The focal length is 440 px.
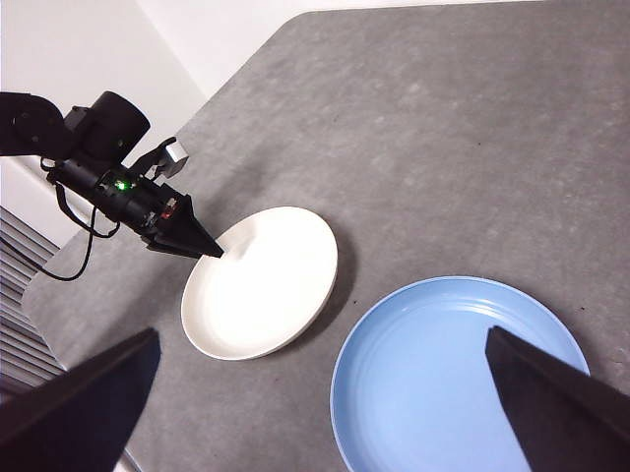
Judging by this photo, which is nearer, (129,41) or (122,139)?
(122,139)

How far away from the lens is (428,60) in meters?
0.654

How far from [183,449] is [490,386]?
298mm

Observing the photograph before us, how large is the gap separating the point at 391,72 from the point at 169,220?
15.90 inches

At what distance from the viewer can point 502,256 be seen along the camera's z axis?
1.385 ft

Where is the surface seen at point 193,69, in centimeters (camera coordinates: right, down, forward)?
(-42.2, -54.1, 145.4)

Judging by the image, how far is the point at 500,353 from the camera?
0.372ft

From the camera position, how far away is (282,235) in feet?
1.788

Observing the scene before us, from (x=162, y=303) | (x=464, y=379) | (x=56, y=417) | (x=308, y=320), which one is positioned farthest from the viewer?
(x=162, y=303)

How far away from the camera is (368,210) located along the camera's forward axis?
0.526 m

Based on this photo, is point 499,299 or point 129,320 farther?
point 129,320

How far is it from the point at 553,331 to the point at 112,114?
1.466 feet

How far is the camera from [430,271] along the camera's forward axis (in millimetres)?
443

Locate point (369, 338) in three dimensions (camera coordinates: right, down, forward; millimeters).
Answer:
(43, 95, 406)

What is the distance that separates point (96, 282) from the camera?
2.180ft

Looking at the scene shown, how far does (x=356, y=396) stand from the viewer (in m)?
0.385

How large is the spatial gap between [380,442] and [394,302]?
11.8 cm
